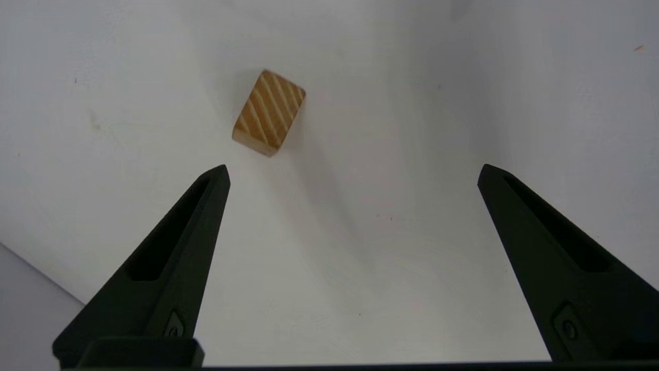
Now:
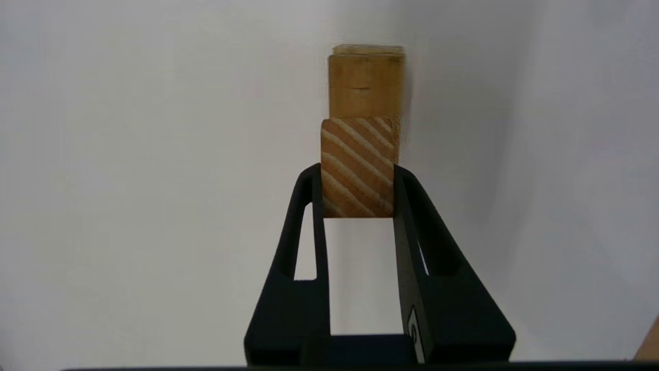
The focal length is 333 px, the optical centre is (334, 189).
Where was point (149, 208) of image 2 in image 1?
out of view
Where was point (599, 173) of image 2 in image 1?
out of view
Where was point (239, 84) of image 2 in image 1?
out of view
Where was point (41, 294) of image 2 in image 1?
out of view
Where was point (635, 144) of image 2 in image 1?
out of view
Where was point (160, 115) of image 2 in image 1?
out of view
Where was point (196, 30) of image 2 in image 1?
out of view
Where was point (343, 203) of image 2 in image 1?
moved
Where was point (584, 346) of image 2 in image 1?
out of view
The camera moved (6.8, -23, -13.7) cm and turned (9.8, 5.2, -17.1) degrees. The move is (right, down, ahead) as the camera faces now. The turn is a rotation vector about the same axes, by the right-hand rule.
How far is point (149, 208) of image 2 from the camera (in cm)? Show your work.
Same point in image 1: out of view, so can't triangulate
Estimated depth ~ 23.1 cm
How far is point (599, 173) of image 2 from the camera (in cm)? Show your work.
Same point in image 1: out of view, so can't triangulate
Estimated depth ~ 17.3 cm
